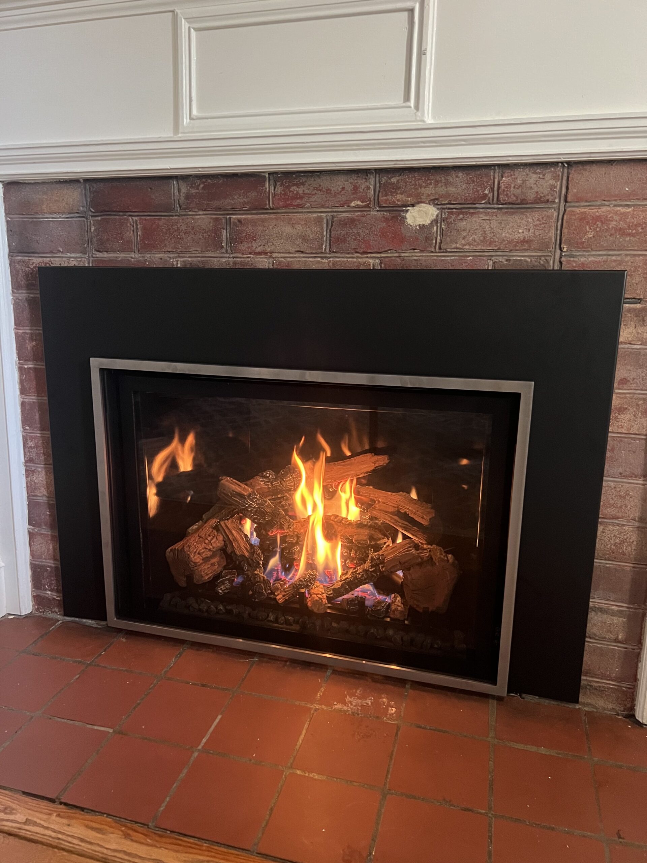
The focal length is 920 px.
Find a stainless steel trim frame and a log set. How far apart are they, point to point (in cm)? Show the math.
Stainless steel trim frame: at (328, 378), depth: about 163.1 cm
Log set: at (357, 540), depth: about 177.7 cm
Gap across the image: about 31.0 cm
Depth gap = 177.7 - 163.1 = 14.6 cm
Distance = sqrt(gap across the image^2 + depth gap^2) = sqrt(31.0^2 + 14.6^2) = 34.3 cm
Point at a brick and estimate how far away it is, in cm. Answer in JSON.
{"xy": [498, 230], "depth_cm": 155.4}
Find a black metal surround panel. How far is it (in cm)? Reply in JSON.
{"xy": [367, 340], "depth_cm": 160.6}
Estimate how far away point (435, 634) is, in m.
1.742
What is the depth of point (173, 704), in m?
1.689
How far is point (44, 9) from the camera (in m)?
1.651
